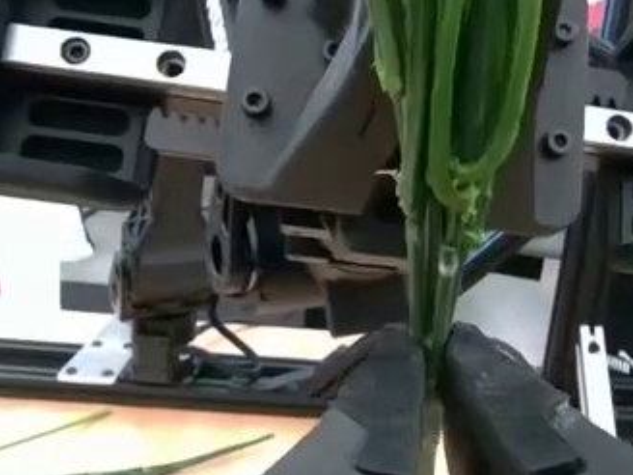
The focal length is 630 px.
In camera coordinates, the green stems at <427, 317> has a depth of 0.100 m.
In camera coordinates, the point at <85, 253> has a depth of 2.278 m.
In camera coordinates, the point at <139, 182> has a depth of 0.141 m.
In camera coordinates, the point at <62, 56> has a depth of 0.136 m.
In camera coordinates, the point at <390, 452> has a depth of 0.063 m.
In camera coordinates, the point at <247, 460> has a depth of 0.498 m.
